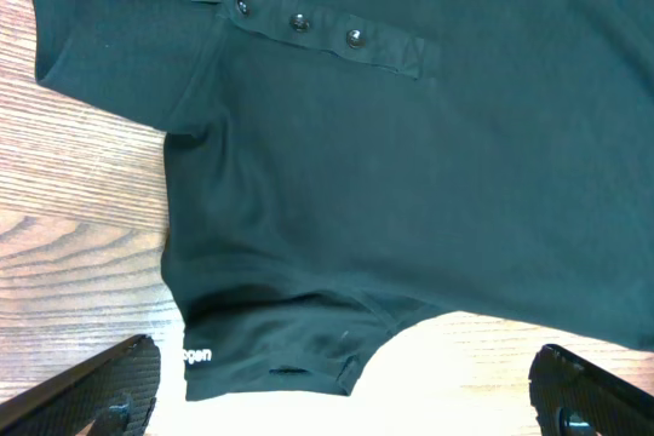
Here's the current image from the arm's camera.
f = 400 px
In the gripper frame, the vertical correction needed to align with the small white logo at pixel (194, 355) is 131 mm down.
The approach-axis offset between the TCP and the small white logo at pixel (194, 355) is 130 mm.
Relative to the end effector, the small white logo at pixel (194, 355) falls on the left.
